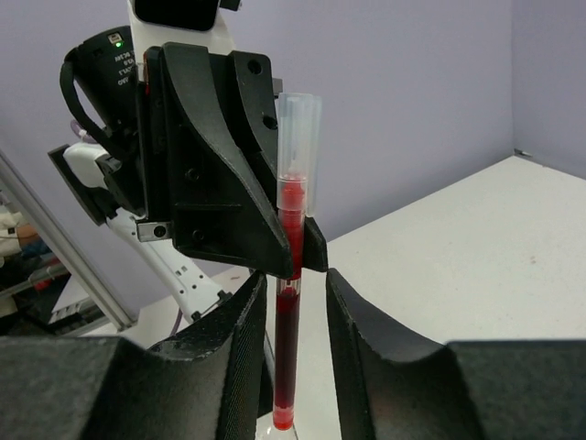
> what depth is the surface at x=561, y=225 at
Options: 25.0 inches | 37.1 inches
25.0 inches
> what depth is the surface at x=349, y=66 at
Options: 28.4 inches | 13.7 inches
28.4 inches
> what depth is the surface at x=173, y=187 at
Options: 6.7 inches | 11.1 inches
6.7 inches
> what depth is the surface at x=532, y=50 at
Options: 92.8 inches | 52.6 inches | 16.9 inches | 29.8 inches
29.8 inches
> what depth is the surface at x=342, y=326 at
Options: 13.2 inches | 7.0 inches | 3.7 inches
3.7 inches
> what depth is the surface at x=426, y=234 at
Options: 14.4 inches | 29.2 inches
29.2 inches
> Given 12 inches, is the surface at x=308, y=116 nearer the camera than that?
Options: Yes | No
Yes
